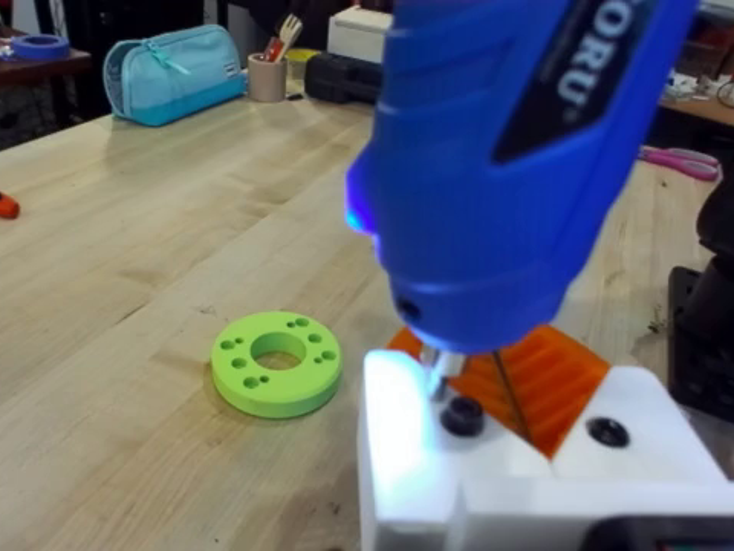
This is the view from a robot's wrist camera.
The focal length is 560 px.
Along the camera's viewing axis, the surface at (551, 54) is 71 millimetres out.
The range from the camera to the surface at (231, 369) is 352 millimetres.
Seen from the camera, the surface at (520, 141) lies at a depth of 75 millimetres.
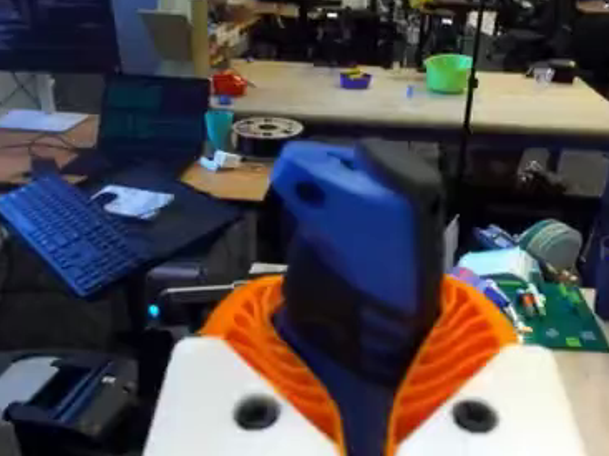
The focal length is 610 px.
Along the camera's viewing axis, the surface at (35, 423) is 356 millimetres out.
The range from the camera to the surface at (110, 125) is 1568 millimetres.
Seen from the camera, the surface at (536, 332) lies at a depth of 740 millimetres.
